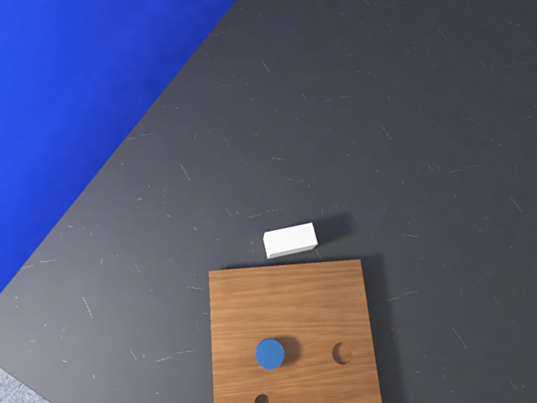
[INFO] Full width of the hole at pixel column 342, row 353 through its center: 27 mm
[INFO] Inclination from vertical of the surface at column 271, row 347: 90°
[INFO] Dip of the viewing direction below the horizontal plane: 73°
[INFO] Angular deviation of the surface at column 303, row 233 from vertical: 90°
